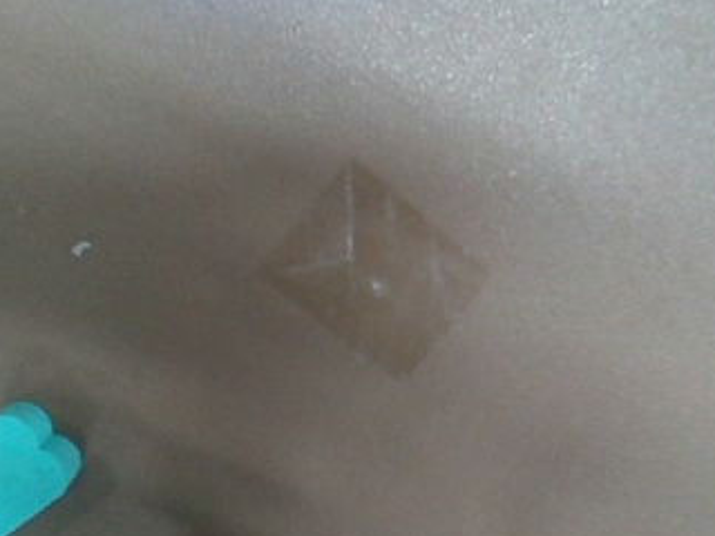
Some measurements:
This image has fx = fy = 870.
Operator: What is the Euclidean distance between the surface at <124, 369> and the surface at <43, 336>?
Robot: ~0.013 metres
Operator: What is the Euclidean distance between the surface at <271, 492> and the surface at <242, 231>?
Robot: ~0.044 metres
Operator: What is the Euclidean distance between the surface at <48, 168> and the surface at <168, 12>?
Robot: ~0.029 metres
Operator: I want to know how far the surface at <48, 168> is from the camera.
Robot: ~0.134 metres
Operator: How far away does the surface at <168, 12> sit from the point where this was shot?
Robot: ~0.130 metres
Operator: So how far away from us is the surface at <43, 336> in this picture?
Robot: ~0.139 metres
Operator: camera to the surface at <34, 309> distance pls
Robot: ~0.138 metres
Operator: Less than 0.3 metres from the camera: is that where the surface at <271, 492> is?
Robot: Yes
